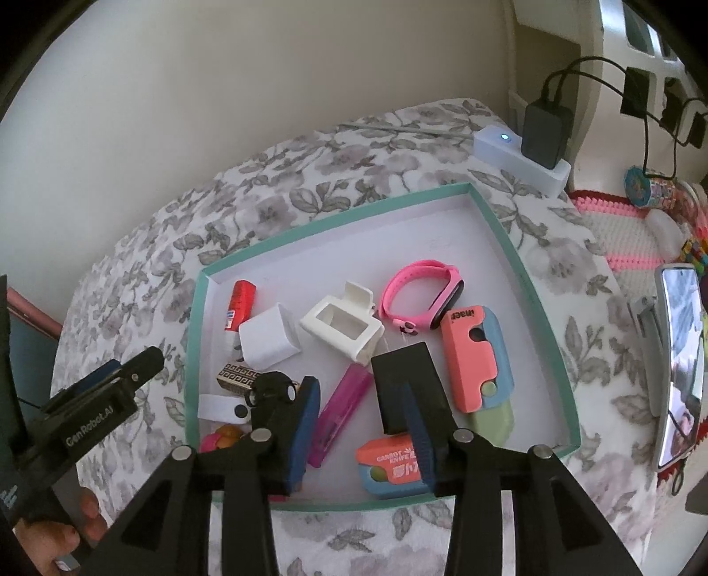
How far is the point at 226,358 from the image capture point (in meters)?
0.237

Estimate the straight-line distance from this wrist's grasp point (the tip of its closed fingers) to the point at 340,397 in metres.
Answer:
0.060

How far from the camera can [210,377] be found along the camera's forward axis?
233 millimetres

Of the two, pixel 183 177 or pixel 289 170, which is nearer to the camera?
pixel 289 170

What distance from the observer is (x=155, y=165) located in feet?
1.289

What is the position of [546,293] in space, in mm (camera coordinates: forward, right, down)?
(183, 152, -15)

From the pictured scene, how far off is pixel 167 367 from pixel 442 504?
313 mm

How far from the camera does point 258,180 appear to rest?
1.169 ft

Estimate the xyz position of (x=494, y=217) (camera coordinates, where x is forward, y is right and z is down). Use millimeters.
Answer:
(193, 110, -77)

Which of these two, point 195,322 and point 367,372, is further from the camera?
point 195,322

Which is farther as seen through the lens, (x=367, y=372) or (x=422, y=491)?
(x=367, y=372)

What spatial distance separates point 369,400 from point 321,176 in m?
0.274

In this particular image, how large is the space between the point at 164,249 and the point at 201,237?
0.099 meters

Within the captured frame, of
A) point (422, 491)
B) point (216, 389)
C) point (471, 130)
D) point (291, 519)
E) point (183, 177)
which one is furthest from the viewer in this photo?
point (183, 177)

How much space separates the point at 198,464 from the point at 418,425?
0.246 feet

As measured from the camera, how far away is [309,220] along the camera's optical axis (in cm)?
28.5

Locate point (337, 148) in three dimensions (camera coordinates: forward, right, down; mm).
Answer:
(336, -30, -232)

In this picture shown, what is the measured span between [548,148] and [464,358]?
0.726 feet

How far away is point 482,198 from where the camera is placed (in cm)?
20.2

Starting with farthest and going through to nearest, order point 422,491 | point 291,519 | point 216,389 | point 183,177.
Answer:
point 183,177 > point 216,389 > point 291,519 > point 422,491

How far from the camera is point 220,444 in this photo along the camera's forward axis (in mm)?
165

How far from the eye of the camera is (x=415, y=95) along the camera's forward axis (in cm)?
35.8

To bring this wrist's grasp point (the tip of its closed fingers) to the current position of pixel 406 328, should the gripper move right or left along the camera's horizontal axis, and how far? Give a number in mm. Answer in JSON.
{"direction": "right", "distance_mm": 32}

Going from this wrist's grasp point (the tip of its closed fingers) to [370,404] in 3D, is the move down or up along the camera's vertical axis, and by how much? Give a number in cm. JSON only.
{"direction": "down", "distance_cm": 2.9}

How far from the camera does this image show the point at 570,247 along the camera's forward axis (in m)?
0.191

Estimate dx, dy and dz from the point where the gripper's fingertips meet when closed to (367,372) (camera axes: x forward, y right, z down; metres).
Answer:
(0.057, 0.004, 0.005)

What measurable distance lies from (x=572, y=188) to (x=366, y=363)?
30.1 cm
